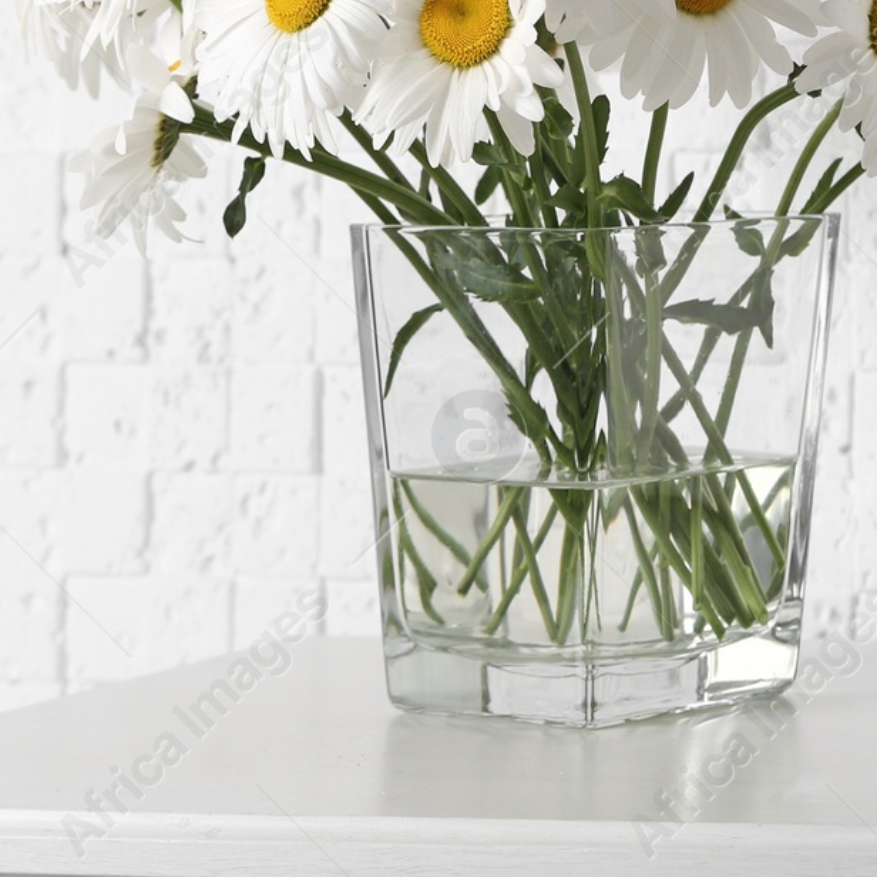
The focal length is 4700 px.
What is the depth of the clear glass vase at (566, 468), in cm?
154.7
